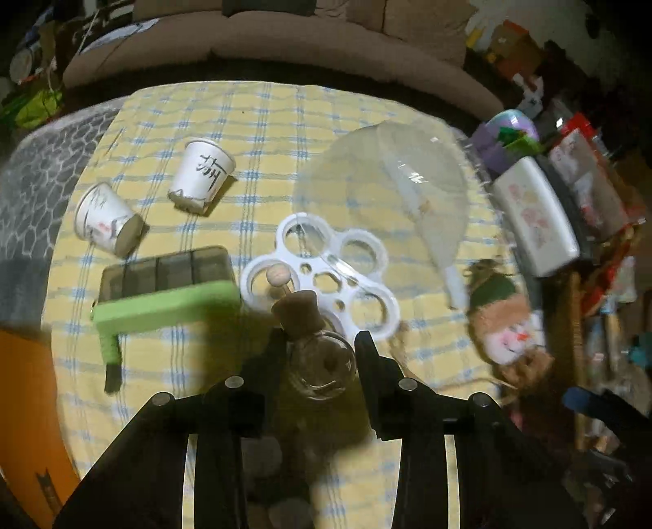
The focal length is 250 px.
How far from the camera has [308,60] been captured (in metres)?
0.57

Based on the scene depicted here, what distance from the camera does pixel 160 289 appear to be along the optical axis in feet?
0.41

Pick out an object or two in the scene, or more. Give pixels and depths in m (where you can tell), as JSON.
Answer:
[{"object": "clear plastic dome", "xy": [387, 179]}, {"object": "snowman doll", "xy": [503, 322], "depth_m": 0.180}, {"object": "yellow checked cloth", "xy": [253, 134], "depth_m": 0.230}, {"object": "small wooden ball", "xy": [276, 276], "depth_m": 0.141}, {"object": "cork stopper", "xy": [291, 315], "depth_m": 0.115}, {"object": "white plastic ring holder", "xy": [326, 277]}]

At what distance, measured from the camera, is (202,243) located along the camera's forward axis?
174 mm

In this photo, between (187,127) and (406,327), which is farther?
(187,127)

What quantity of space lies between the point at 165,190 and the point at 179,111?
135 mm

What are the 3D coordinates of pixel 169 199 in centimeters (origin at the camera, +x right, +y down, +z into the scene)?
(-12.9, -6.1, 18.0)

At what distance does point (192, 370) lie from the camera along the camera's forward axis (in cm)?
13.8

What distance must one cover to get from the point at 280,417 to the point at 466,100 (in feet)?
3.79

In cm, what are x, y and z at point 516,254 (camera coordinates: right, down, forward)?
(27.2, -2.2, 27.1)

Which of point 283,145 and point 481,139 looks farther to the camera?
point 481,139

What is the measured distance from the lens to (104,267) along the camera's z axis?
0.14m

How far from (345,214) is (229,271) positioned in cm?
11.2

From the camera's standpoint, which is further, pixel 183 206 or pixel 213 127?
pixel 213 127

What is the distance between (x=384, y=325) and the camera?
0.569 ft

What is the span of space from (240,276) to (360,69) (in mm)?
803

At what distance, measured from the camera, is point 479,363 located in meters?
0.20

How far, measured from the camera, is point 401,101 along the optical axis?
72.9 centimetres
